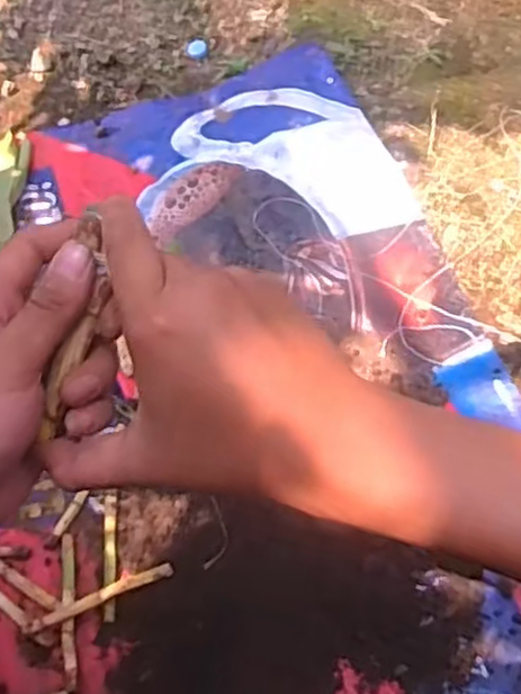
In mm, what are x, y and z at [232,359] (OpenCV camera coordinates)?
(-11, 4, 298)

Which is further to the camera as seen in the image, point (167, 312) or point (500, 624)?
point (500, 624)

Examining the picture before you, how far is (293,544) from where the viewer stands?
0.774 meters

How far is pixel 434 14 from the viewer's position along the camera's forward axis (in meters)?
1.325

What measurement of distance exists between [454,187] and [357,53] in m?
0.324

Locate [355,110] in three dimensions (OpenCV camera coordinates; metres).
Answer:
(0.137, -0.343, 1.122)

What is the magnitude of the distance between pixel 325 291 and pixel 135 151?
406mm

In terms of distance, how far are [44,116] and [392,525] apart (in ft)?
3.603

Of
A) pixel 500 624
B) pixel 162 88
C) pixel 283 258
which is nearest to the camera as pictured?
pixel 500 624

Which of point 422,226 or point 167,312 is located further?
point 422,226

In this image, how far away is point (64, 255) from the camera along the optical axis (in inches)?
13.06

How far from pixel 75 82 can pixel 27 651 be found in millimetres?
902

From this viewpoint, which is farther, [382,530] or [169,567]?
[169,567]

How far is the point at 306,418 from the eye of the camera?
11.91 inches

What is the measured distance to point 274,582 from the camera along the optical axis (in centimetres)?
76.0

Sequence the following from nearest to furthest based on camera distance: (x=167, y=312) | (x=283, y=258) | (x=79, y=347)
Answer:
(x=167, y=312)
(x=79, y=347)
(x=283, y=258)

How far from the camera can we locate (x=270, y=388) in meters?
0.301

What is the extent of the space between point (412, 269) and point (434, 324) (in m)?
0.079

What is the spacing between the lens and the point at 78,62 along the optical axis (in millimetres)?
1314

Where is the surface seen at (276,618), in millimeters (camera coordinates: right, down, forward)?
(15, 251, 750)

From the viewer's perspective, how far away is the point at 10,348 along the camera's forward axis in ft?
1.021

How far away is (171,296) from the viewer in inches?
11.73

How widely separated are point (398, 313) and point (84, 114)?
628 mm
